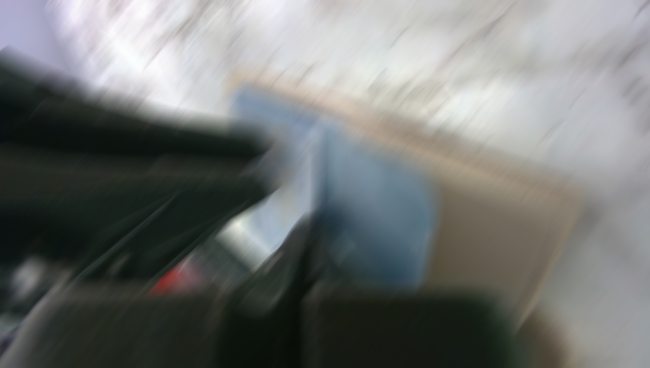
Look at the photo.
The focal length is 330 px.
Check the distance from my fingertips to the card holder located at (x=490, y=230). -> 7.6 cm
